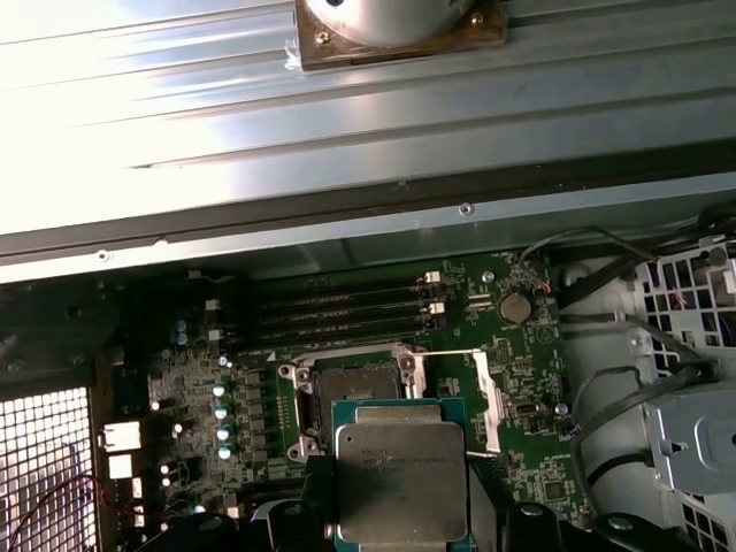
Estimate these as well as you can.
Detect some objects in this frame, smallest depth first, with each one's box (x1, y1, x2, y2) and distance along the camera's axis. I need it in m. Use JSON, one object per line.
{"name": "black cable", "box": [570, 361, 704, 515], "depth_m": 0.235}
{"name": "black cable", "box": [560, 314, 699, 361], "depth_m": 0.281}
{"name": "black cable", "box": [518, 225, 657, 285], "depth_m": 0.300}
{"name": "black cable", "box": [588, 451, 654, 488], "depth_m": 0.303}
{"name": "green motherboard", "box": [150, 253, 588, 524], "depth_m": 0.312}

